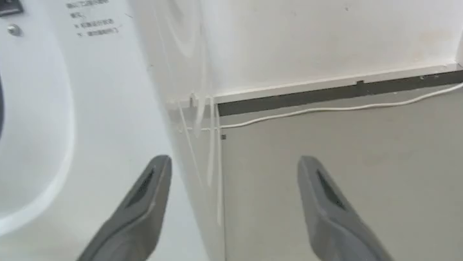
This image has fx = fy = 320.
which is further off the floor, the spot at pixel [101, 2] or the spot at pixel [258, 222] The spot at pixel [101, 2]
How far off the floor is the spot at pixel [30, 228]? 25.6 centimeters
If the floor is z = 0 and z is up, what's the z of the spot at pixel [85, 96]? 40.9 centimeters
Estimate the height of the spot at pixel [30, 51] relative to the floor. 44.4 centimeters
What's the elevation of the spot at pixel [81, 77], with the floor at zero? 42.5 centimeters
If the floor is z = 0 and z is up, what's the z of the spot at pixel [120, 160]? 33.8 centimeters
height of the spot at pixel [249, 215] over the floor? 0.0 centimeters
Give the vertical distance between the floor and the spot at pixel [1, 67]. 43.5 centimeters
